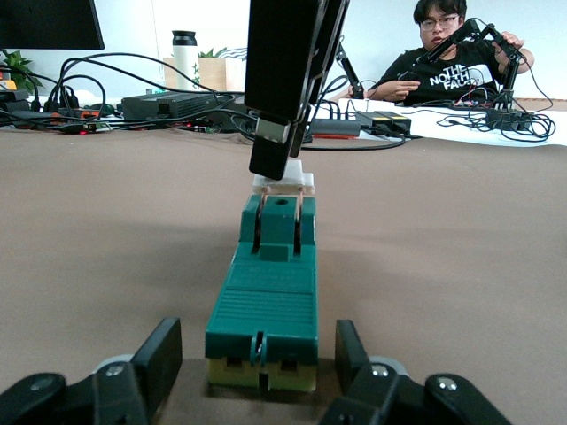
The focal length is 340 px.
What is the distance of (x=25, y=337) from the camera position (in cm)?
16.4

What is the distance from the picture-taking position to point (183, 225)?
0.280m

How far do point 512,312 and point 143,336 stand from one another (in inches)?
7.64

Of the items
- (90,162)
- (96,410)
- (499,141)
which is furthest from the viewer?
(499,141)

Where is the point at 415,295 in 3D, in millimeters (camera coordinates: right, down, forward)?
(75, 46, 199)

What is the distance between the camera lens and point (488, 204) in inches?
13.13

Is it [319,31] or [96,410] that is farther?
[319,31]

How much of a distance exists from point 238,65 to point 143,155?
2.611 feet

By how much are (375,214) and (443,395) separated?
21.6cm

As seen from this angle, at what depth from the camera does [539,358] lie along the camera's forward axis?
15.7cm

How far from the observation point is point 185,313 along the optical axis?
0.182 m

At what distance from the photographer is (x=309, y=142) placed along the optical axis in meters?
0.580

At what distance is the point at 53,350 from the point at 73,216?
0.167 m

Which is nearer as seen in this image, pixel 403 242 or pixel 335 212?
pixel 403 242

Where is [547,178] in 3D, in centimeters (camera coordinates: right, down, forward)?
(31.8, -4.7, 41.5)

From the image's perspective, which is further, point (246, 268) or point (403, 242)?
point (403, 242)

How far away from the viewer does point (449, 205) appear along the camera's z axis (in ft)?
1.074

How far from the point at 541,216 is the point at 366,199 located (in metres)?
0.156

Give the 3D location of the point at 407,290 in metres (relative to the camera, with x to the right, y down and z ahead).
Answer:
(0.072, 0.044, 0.203)

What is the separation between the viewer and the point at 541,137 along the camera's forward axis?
68.3cm

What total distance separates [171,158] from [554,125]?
83.1 cm

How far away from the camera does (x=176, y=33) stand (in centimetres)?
94.0

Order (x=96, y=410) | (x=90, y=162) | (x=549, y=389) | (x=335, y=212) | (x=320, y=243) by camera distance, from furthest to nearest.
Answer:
(x=90, y=162), (x=335, y=212), (x=320, y=243), (x=549, y=389), (x=96, y=410)
